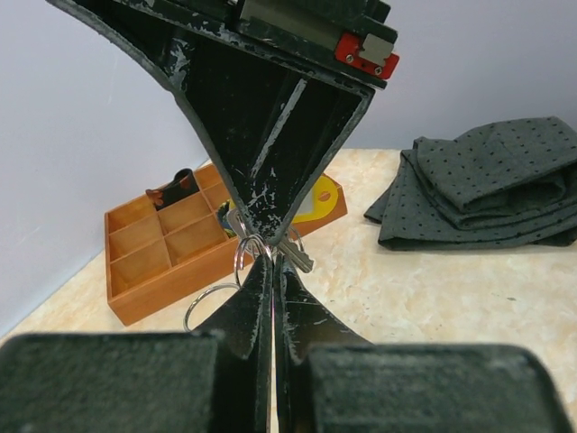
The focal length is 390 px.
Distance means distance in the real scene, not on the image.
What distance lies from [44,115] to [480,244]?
654 mm

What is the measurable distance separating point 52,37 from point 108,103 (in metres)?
0.130

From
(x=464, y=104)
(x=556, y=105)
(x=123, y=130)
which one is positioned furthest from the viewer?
(x=123, y=130)

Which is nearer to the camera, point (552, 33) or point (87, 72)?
point (552, 33)

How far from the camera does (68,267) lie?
25.80 inches

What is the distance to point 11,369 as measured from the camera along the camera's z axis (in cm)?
3.2

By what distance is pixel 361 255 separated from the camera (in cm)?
50.0

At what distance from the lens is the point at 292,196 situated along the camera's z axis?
16.0 cm

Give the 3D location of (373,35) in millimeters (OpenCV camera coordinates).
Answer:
(24, -51, 109)

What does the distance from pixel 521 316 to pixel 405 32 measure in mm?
446

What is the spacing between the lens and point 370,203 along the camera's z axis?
0.581 m

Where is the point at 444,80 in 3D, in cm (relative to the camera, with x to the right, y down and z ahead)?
(24.6, -21.6, 62.5)

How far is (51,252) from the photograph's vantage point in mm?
634

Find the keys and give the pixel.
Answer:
(297, 260)

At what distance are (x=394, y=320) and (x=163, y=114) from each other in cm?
61.7

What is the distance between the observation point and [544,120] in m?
0.501

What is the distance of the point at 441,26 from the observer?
0.578 metres

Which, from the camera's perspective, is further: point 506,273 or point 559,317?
point 506,273
